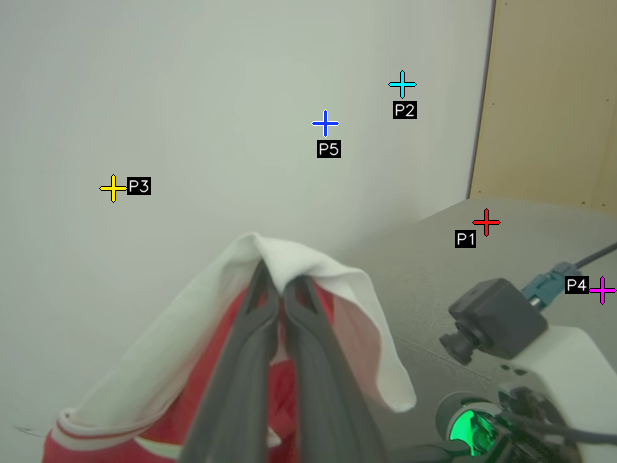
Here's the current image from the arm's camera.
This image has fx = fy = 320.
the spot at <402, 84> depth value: 117.4 cm.
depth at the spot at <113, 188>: 54.3 cm.
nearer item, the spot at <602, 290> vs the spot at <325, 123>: The spot at <602, 290>.
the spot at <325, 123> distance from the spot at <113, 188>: 59.0 cm.
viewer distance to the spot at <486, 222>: 91.5 cm.
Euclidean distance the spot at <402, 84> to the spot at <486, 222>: 60.3 cm.
